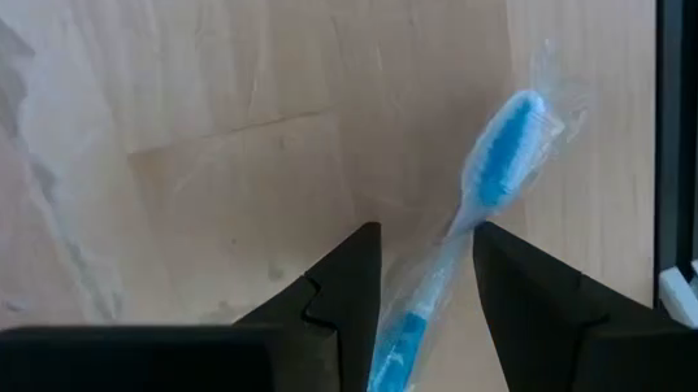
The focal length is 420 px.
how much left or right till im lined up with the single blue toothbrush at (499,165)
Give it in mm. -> Should be 20mm right.
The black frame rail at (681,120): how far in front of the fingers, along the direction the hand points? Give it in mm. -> I'd say 28mm.
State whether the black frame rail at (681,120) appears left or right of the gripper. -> Right!
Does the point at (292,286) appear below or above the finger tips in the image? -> In the image, the point at (292,286) is below the finger tips.
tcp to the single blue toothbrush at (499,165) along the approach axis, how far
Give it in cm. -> 0.6cm along the approach axis.
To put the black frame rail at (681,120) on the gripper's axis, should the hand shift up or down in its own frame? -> It's up in the gripper's frame.
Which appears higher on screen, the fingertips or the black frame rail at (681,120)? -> In the image, the black frame rail at (681,120) appears higher than the fingertips.
